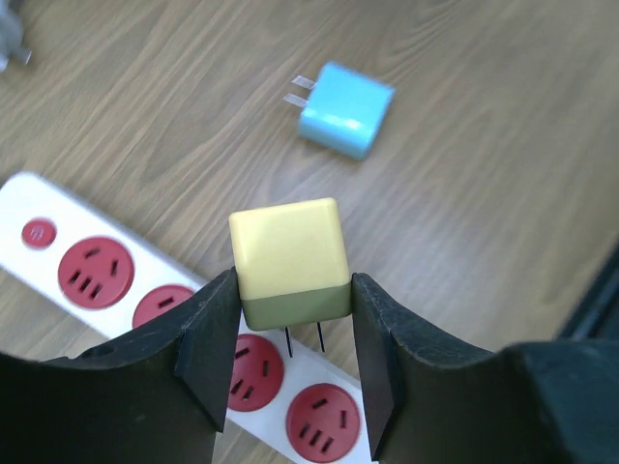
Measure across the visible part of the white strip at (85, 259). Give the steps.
Real span ≈ 4.8 cm
Edges: (57, 303), (112, 220)
Apparent span = √((112 - 57)² + (303 - 220)²) = 100 px
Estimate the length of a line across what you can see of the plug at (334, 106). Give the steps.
Real span ≈ 4.4 cm
Edges: (319, 142), (350, 69)
Apparent span = √((350 - 319)² + (142 - 69)²) = 79 px
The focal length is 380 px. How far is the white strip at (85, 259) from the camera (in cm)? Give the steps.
Distance from the camera = focal length × real span / apparent span = 380 × 4.8 / 100 = 18.2 cm
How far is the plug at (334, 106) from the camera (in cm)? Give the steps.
Distance from the camera = focal length × real span / apparent span = 380 × 4.4 / 79 = 21.2 cm
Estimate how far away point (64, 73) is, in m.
0.232
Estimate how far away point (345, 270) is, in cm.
13.7
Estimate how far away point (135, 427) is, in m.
0.060
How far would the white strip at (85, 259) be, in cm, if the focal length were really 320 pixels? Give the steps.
Distance from the camera = focal length × real span / apparent span = 320 × 4.8 / 100 = 15.4 cm
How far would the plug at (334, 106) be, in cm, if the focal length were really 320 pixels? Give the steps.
Distance from the camera = focal length × real span / apparent span = 320 × 4.4 / 79 = 17.8 cm
